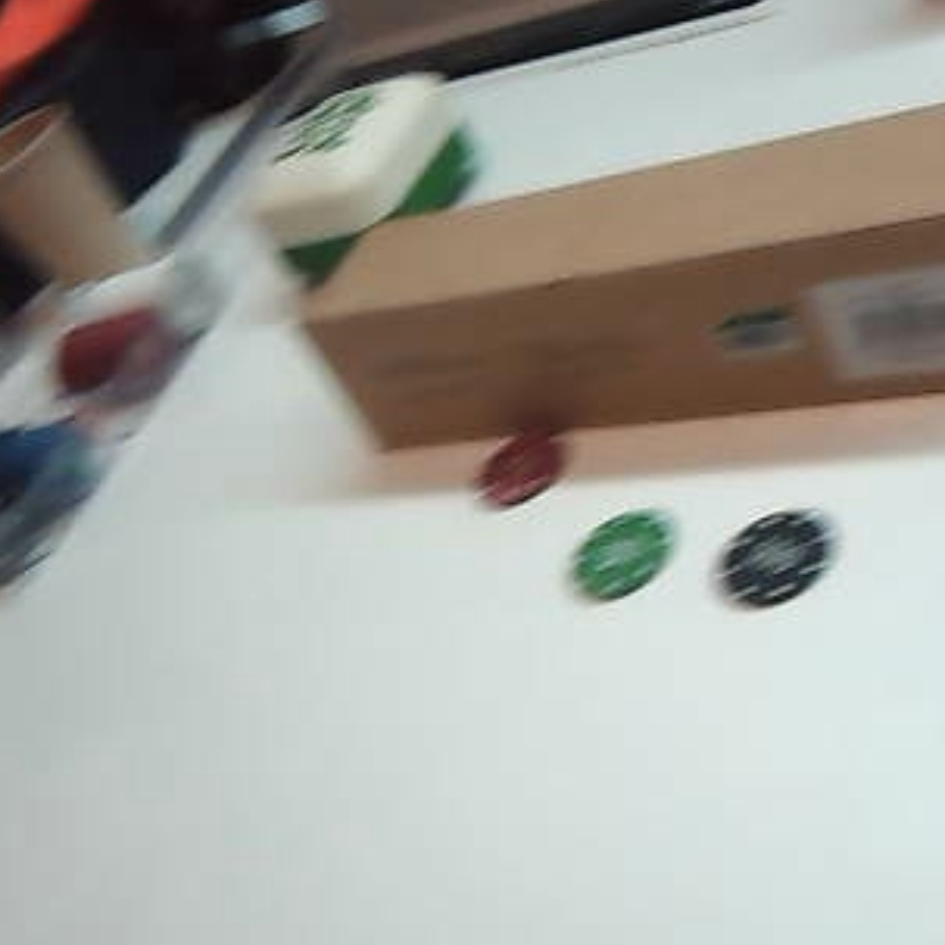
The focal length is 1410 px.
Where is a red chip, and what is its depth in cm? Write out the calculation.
Position in the image: (522, 466)
Edge pixels: (481, 493), (558, 446)
Size in the image = sqrt((558 - 481)**2 + (493 - 446)**2) = 90 px
Physical size ~ 3.5 cm
Depth = focal length * physical size / size in the image = 1410 * 3.5 / 90 = 54.8 cm
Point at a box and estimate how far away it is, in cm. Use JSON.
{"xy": [906, 254], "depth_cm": 43.1}
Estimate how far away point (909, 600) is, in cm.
41.2
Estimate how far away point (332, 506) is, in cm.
58.5
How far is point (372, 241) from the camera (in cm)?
57.8
